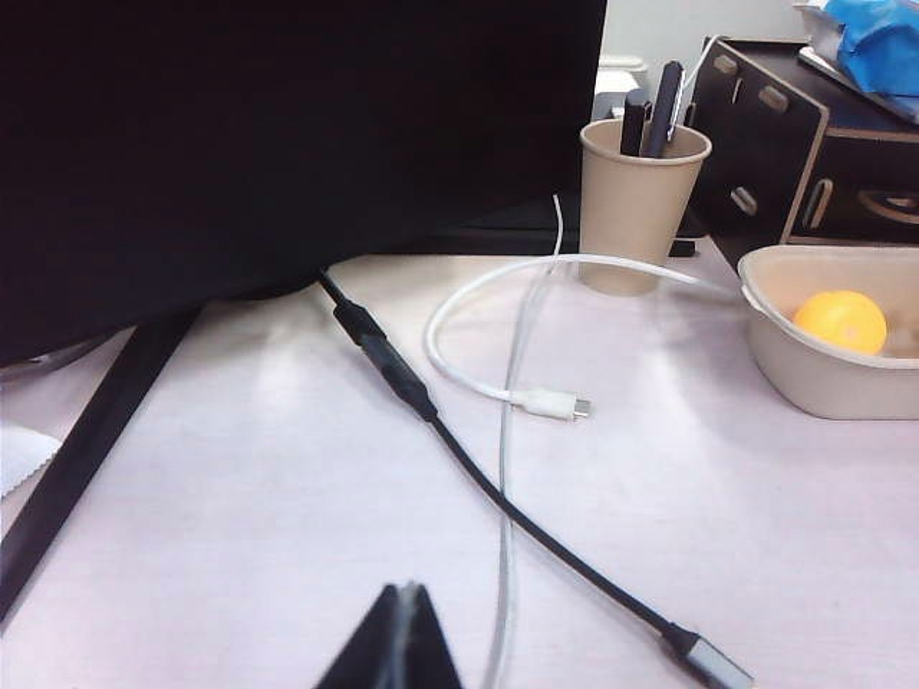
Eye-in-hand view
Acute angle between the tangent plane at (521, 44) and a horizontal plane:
86 degrees
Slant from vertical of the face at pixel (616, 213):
8 degrees
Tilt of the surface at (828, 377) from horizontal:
72 degrees
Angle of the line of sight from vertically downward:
54 degrees
